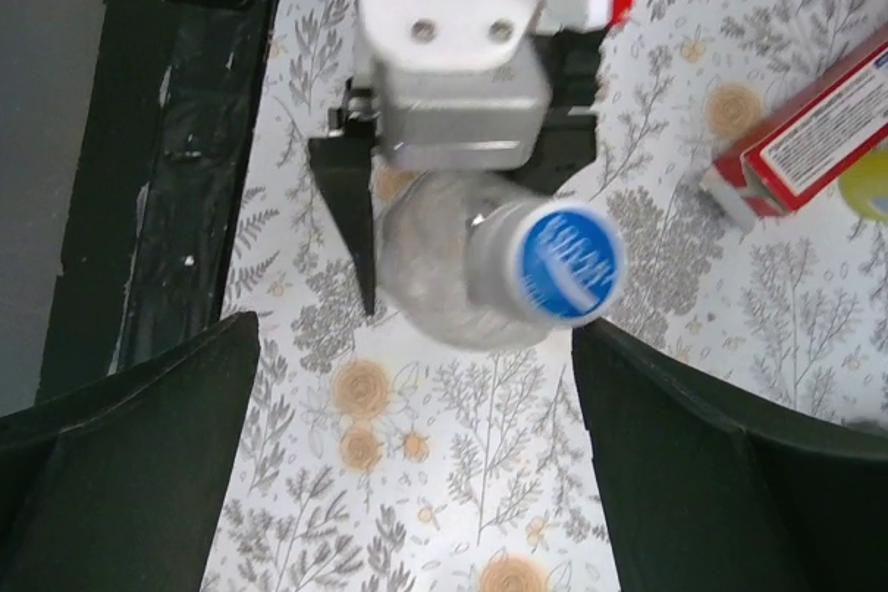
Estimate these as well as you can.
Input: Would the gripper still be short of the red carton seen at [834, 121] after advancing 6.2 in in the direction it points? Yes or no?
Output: yes
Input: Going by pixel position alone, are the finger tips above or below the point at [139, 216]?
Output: The finger tips appear below the point at [139, 216] in the picture.
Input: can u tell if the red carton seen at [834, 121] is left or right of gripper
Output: That's right.
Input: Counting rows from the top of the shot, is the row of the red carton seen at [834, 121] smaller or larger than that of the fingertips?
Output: The row number is smaller for the red carton seen at [834, 121].
